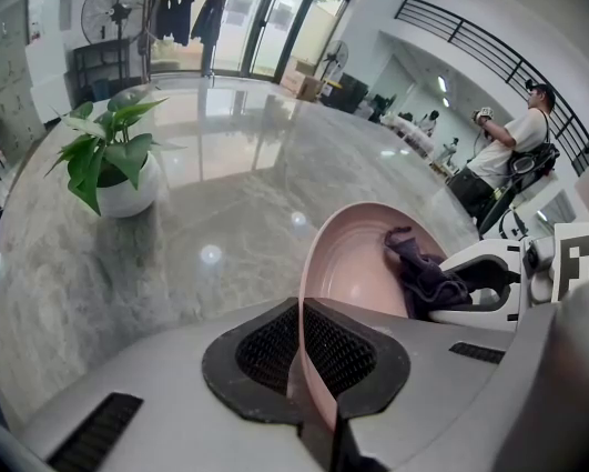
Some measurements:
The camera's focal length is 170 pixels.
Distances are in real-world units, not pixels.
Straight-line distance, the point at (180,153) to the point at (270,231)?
Around 13.6 cm

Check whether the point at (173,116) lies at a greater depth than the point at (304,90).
No

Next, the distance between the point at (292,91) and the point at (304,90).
Around 26.8 cm

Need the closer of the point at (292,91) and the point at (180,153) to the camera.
The point at (180,153)

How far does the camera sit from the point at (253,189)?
Around 16.7 cm

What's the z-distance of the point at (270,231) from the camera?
Around 15.0 cm

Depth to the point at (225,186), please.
Around 15.6 cm

